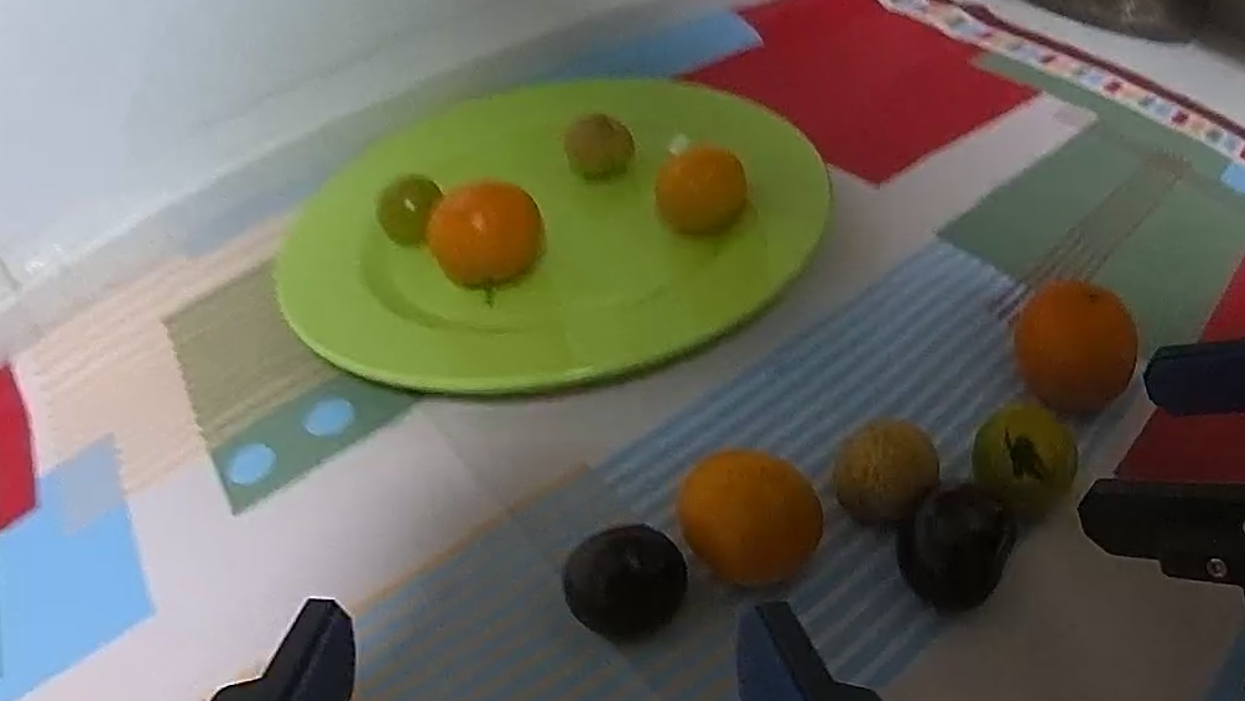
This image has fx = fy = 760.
If the dark plum were in the middle of the frame, which direction, left or right, would the camera turn to put the big orange at pixel (1076, 344) there instead?
1: right 2: left
Answer:
1
Coming at the dark plum from the same side as the big orange at pixel (1076, 344): is that the left or right in the camera image?
1: left 2: right
Answer:
2
Suppose the arm on whichever side of the frame is closer handles the green plate at pixel (332, 311). Is that the left-side arm?
1: yes 2: no
Answer:
1
